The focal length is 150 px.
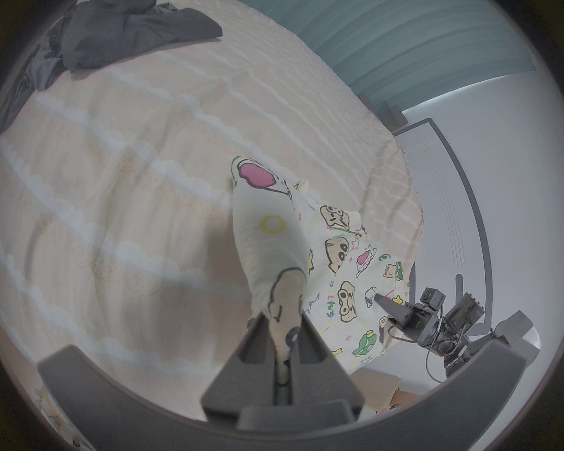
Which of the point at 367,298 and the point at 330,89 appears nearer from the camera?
the point at 367,298

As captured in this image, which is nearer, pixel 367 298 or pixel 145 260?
pixel 145 260

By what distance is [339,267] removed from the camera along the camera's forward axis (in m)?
0.167

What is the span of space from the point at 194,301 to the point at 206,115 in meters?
0.189

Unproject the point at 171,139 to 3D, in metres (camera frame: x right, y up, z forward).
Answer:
(-0.104, 0.082, 0.113)

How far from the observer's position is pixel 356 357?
153mm

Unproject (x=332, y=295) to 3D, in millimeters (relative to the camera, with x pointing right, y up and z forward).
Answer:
(55, -76, 152)

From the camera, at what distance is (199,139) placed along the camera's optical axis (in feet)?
0.429

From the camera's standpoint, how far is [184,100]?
0.404 feet

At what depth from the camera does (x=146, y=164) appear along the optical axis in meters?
0.098

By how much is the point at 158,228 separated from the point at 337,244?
18.4 cm

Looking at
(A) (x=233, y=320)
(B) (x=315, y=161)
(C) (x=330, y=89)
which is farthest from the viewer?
(C) (x=330, y=89)

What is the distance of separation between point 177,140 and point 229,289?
14.9 centimetres

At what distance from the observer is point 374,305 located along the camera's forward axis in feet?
0.650

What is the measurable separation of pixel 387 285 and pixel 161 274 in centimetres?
30.0

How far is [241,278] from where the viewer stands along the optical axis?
134mm

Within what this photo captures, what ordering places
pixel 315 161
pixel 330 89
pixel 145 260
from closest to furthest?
1. pixel 145 260
2. pixel 315 161
3. pixel 330 89

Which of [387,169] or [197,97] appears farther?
[387,169]

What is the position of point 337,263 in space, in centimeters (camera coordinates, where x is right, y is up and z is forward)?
(6.5, -4.4, 16.7)

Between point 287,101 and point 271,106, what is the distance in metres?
0.060

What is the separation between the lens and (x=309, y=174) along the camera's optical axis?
0.746 ft

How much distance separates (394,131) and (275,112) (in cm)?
141.3

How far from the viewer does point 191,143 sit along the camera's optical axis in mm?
126
